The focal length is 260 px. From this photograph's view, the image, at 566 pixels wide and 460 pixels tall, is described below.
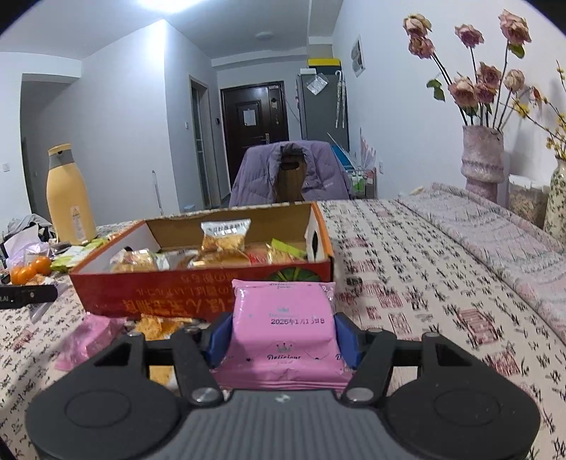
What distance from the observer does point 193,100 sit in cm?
319.9

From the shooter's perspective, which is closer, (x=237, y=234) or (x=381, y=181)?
(x=237, y=234)

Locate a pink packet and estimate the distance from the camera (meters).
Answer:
(283, 328), 0.122 meters

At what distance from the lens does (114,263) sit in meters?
0.350

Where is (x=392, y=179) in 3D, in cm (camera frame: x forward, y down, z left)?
(160.8, -50.9, -72.8)

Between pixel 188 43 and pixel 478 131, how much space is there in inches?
152.17

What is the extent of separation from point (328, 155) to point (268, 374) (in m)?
1.248

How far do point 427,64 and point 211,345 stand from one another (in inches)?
53.45

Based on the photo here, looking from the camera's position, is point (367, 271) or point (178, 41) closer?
point (367, 271)

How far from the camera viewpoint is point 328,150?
121.2 centimetres

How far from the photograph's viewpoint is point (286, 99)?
13.579 ft

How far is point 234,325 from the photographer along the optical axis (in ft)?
0.407

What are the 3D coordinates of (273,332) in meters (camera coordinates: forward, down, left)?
(0.120, 0.036, 0.005)

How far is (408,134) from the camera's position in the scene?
1243 millimetres

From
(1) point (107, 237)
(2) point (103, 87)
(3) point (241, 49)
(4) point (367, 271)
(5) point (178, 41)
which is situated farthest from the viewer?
(3) point (241, 49)

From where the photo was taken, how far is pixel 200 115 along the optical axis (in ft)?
11.682

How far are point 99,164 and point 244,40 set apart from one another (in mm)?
2776

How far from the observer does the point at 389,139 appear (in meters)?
1.554
